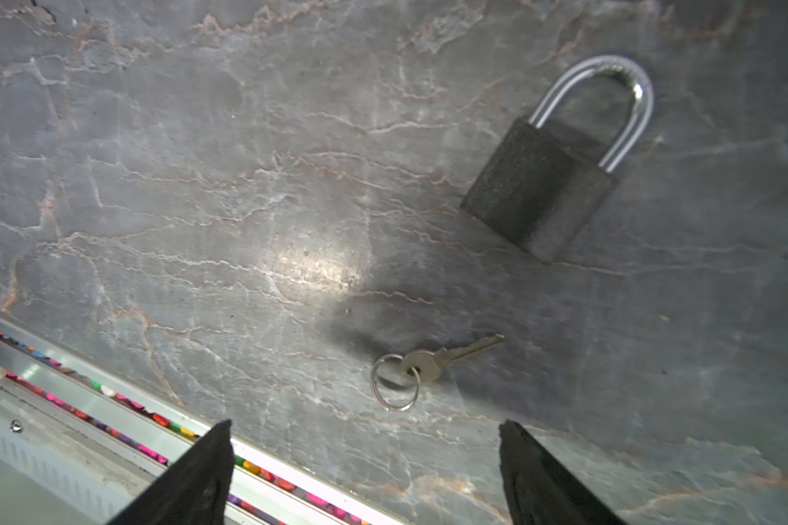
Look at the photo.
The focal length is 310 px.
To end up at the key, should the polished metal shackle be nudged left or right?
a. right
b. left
b. left
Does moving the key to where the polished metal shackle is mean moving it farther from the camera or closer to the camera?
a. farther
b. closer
b. closer
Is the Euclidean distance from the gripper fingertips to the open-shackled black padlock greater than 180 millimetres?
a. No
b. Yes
a. No
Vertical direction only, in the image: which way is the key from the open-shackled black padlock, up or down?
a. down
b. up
a. down
